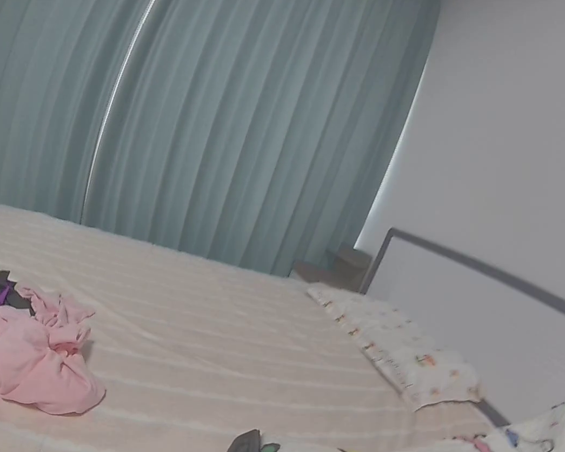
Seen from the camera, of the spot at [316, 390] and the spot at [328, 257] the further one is the spot at [328, 257].
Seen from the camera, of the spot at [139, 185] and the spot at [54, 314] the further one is the spot at [139, 185].
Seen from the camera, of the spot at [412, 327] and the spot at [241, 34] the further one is the spot at [241, 34].
